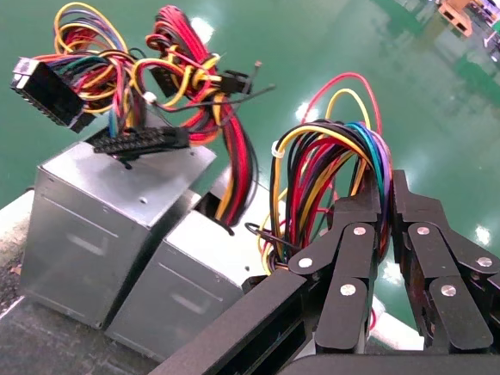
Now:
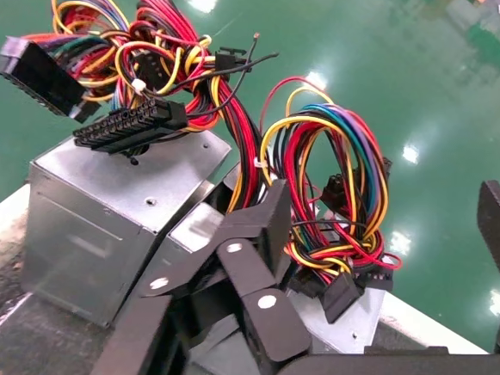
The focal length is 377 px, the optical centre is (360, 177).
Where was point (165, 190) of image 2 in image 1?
[156, 192]
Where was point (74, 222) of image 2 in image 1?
[73, 221]
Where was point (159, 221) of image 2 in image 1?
[151, 219]
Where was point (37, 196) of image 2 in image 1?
[40, 198]
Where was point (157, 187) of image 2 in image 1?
[148, 189]
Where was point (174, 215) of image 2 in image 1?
[163, 214]
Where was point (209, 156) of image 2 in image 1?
[194, 164]
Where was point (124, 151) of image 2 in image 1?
[121, 157]
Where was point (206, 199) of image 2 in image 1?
[195, 207]
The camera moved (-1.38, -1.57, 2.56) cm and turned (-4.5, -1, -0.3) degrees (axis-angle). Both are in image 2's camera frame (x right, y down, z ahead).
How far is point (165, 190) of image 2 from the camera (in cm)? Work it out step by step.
In image 1: (156, 192)
Lens distortion: small
Corrected for the turn = (156, 192) rotated by (4.5, 1, 0.3) degrees = (164, 161)
Parallax in y = 161 − 190 = -29 px
Pixels from centre = 161 − 177 = -16 px
Depth = (focal length × move down − pixels from centre × move ahead) ÷ parallax = (377 × (-1.57) − (-16) × 2.56) ÷ (-29) = (-591.89 − (-40.96)) ÷ (-29) = -550.93 ÷ (-29) = 19.0 cm
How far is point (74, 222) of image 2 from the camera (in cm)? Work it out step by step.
In image 1: (73, 221)
Lens distortion: small
Corrected for the turn = (73, 221) rotated by (4.5, 1, 0.3) degrees = (85, 189)
Parallax in y = 189 − 222 = -33 px
Pixels from centre = 189 − 177 = 12 px
Depth = (focal length × move down − pixels from centre × move ahead) ÷ parallax = (377 × (-1.57) − 12 × 2.56) ÷ (-33) = (-591.89 − 30.72) ÷ (-33) = -622.61 ÷ (-33) = 18.9 cm
